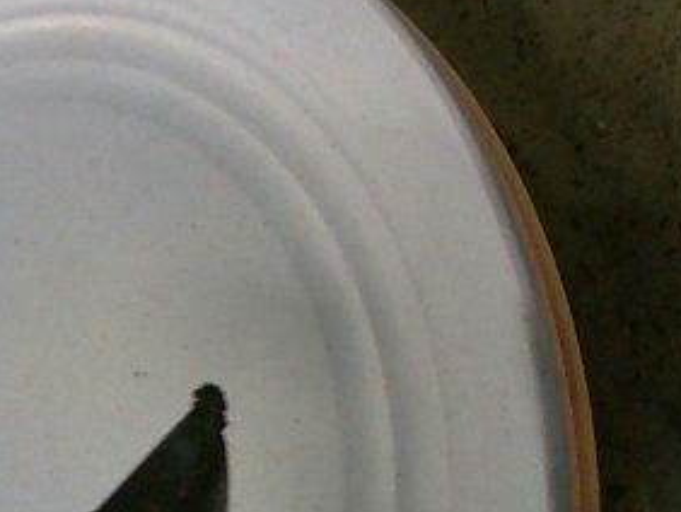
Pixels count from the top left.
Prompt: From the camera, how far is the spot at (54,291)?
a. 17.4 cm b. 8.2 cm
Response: a

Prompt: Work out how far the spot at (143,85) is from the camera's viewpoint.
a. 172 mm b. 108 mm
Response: a

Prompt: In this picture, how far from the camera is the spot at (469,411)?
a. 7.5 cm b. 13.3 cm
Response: b

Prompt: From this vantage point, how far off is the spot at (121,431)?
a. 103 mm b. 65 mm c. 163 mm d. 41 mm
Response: c

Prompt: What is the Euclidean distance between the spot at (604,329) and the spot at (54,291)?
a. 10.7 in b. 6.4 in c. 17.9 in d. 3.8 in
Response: d

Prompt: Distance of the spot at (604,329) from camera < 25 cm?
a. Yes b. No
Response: a

